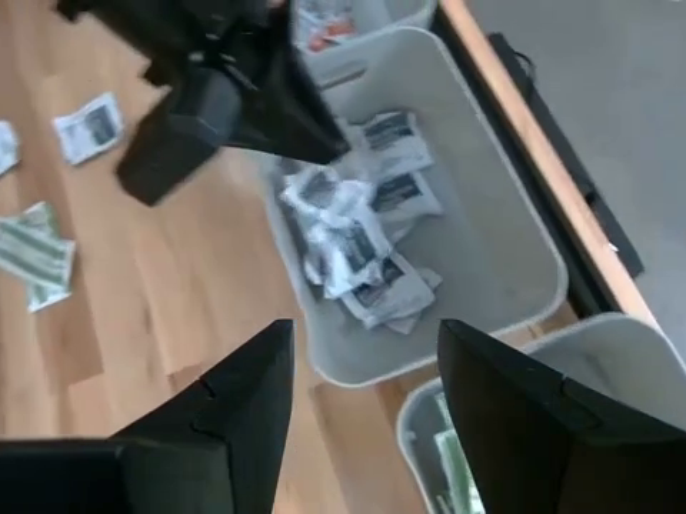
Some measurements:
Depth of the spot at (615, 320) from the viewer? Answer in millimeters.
229
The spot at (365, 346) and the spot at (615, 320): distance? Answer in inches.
6
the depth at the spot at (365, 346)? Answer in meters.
0.31
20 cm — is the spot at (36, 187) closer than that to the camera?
No
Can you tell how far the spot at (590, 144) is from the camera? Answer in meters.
1.22
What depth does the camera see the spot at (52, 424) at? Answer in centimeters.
32
